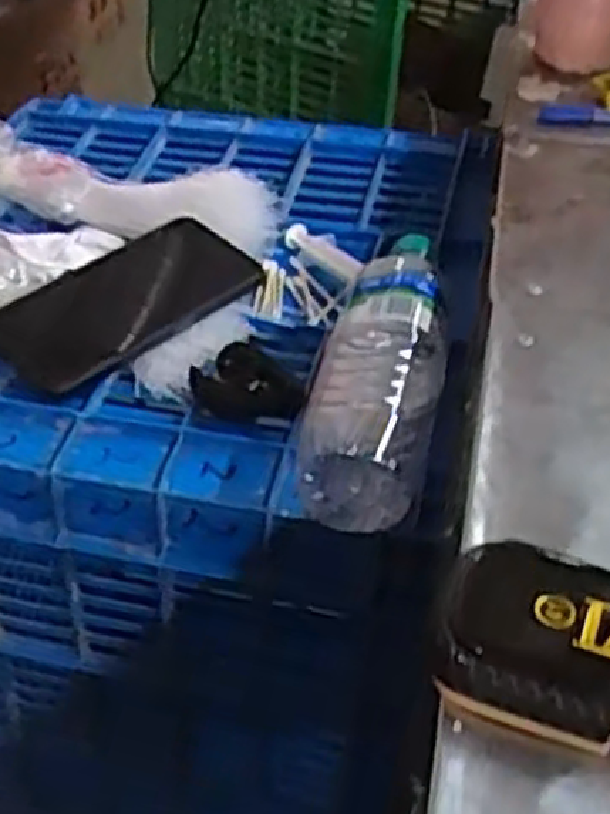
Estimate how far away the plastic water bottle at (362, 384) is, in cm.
58.9
